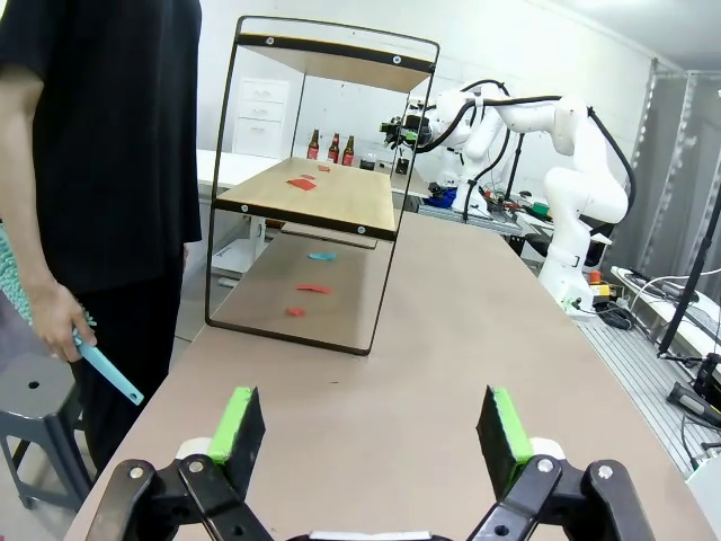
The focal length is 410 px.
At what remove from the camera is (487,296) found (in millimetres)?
742

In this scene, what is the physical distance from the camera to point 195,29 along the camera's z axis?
579mm

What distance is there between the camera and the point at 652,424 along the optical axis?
665 millimetres

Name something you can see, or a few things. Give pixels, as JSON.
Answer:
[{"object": "bottles", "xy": [335, 148]}]

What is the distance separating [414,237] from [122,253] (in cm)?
67.6

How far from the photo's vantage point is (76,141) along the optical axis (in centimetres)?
42.5

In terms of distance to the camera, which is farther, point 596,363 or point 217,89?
point 217,89

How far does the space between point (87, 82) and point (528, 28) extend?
361.8cm

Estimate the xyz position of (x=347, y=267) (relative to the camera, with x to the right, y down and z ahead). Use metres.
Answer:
(-0.033, -0.017, 0.738)

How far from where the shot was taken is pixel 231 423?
0.113 meters

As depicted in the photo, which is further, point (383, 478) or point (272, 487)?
point (383, 478)

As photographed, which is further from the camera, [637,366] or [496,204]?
[496,204]

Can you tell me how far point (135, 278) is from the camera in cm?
55.6

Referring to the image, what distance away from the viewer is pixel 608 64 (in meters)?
3.040

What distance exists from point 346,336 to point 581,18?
3.925 m

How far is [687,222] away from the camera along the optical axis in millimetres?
2835

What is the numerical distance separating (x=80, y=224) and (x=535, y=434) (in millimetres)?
639

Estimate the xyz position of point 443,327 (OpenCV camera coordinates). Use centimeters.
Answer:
(11.5, 7.4, 59.8)
